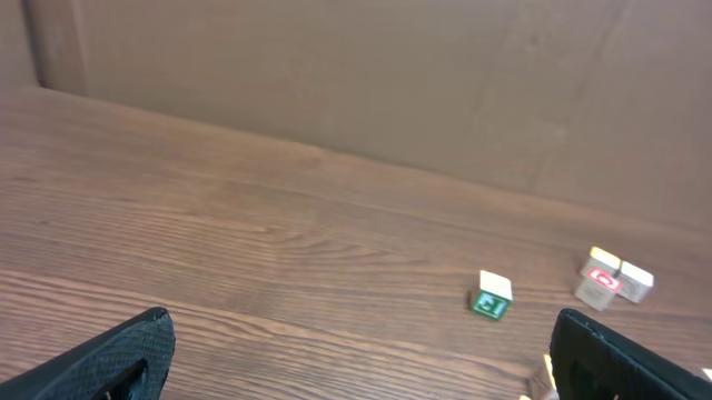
<question>Setting something down next to the block at (493, 299) but not between the block at (493, 299) and the cream cube at (636, 279), which side of the block at (493, 299) should it go, left or right?</question>
<answer>left</answer>
<question>Suppose the cream cube at (636, 279) gets nudged to the right in the picture; would it end up more centred?</question>
<answer>no</answer>
<question>Where would you grab the block at (493, 299), its right or left side, to pull it in toward the middle of the image?</question>
<answer>left</answer>
